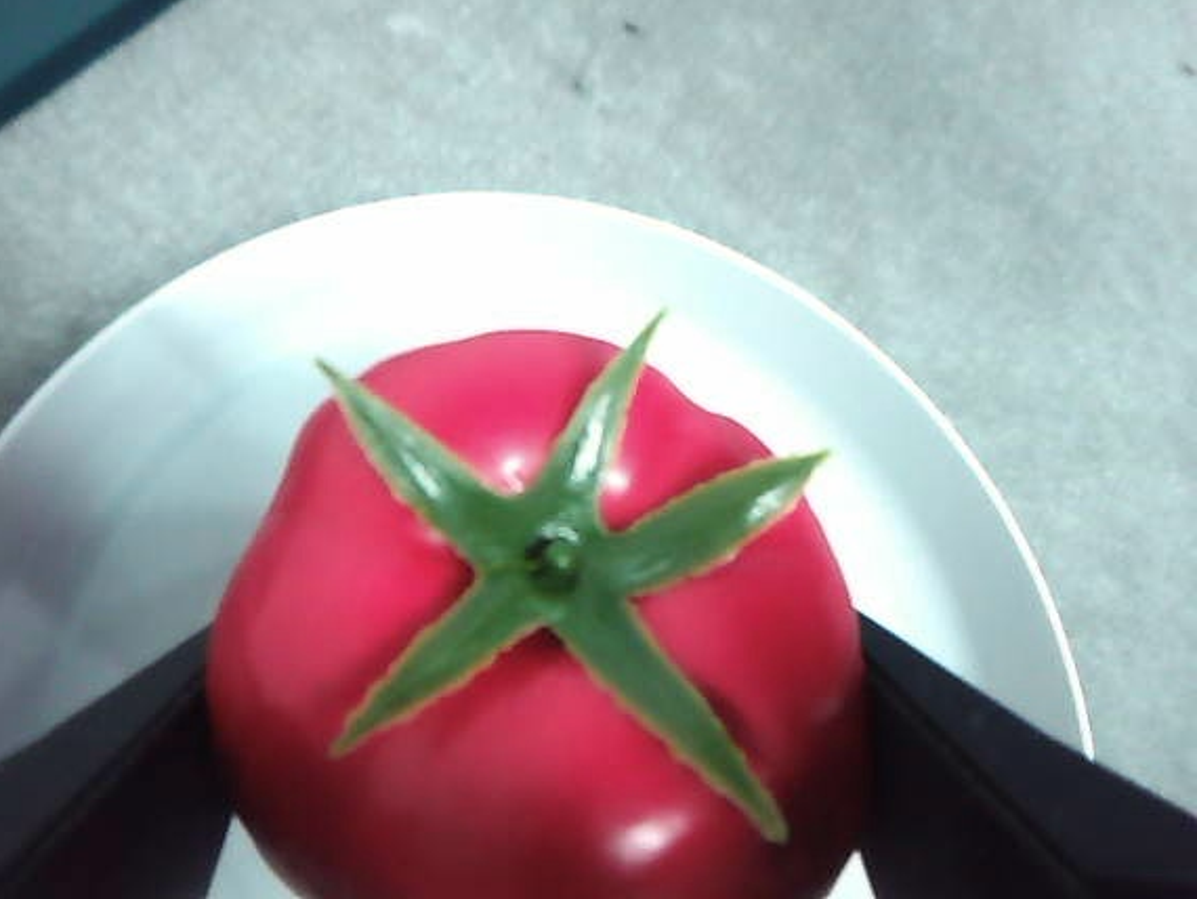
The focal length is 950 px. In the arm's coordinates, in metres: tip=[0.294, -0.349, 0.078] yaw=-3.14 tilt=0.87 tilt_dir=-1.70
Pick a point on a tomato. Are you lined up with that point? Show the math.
Tomato: at (521, 784)
Where the gripper would land if lowered vertically: (548, 625)
Error right in the image ≈ -0.006 m
Error up in the image ≈ -0.021 m
Image right, in the arm's axes = (cos(yaw), sin(yaw)) = (cos(-3.14), sin(-3.14)) = (-1.000, -0.002)
Image up, in the arm's axes = (-sin(yaw), cos(yaw)) = (0.002, -1.000)
Move = error right × image right + error up × image up = -0.006 × (-1.000, -0.002) + (-0.021) × (0.002, -1.000) = (0.006, 0.021) m
Target = tip + move = (0.294, -0.349) + (0.006, 0.021) = (0.300, -0.328) m
Length of the move = √(0.006² + 0.021²) = 0.022 m
Lined up (within 0.02 m)? 0.022 ≥ 0.02, so no
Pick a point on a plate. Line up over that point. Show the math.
Plate: at (89, 542)
Where the gripper would land if lowered vertically: (548, 625)
Error right in the image ≈ -0.069 m
Error up in the image ≈ 0.020 m
Image right, in the arm's axes = (cos(yaw), sin(yaw)) = (cos(-3.14), sin(-3.14)) = (-1.000, -0.002)
Image up, in the arm's axes = (-sin(yaw), cos(yaw)) = (0.002, -1.000)
Move = error right × image right + error up × image up = -0.069 × (-1.000, -0.002) + 0.020 × (0.002, -1.000) = (0.069, -0.020) m
Target = tip + move = (0.294, -0.349) + (0.069, -0.020) = (0.363, -0.369) m
Length of the move = √(0.069² + (-0.020)²) = 0.072 m
Lined up to begin with (within 0.02 m)? 0.072 ≥ 0.02, so no
